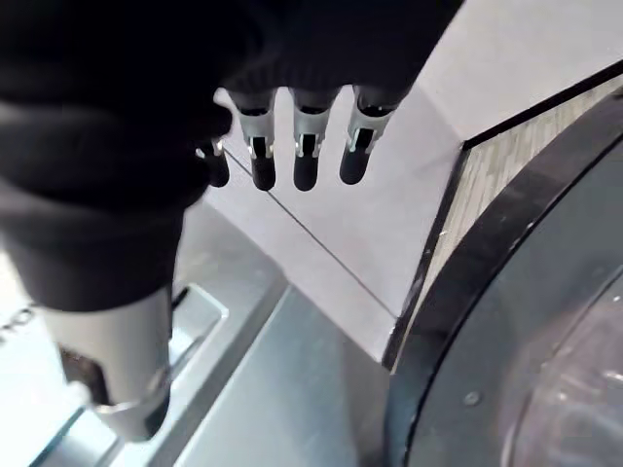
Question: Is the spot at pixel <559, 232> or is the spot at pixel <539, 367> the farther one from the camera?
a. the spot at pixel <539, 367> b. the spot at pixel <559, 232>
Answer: a. the spot at pixel <539, 367>

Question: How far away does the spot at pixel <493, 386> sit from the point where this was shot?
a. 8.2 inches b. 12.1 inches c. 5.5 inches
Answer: c. 5.5 inches

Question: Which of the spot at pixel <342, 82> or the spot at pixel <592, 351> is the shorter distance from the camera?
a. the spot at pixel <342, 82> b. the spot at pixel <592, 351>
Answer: a. the spot at pixel <342, 82>

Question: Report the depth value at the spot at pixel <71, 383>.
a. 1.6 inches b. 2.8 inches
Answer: b. 2.8 inches

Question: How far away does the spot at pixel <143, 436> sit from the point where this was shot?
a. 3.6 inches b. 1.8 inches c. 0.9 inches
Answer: a. 3.6 inches

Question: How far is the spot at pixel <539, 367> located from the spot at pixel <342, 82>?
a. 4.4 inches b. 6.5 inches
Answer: b. 6.5 inches

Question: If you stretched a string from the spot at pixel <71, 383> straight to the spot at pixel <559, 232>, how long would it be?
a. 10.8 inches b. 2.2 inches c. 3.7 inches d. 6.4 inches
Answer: d. 6.4 inches

